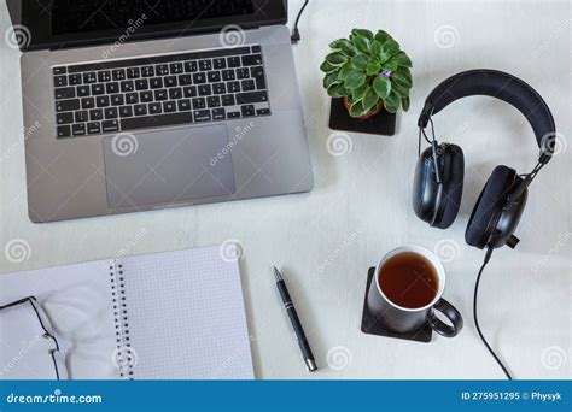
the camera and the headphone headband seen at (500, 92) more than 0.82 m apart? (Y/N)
Y
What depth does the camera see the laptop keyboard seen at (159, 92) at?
1.32 m
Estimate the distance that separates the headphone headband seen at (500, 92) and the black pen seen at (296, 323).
0.38 m
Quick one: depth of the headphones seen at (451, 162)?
1.23 m
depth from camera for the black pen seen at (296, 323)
1.24 m
